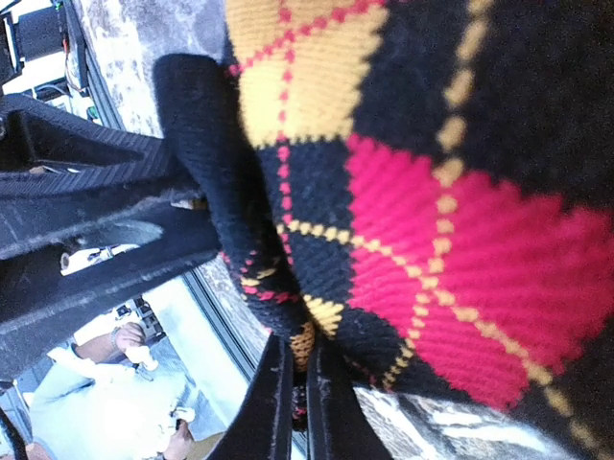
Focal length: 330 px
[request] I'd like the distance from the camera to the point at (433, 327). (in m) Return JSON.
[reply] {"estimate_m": 0.048}
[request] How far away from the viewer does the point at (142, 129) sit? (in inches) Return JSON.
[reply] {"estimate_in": 6.5}
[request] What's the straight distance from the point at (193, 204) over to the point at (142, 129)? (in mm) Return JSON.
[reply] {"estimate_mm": 112}
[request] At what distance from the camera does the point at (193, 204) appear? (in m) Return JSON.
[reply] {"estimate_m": 0.084}
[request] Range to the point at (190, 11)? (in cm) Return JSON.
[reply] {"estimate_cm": 7.9}
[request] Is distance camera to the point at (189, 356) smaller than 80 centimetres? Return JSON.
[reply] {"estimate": true}
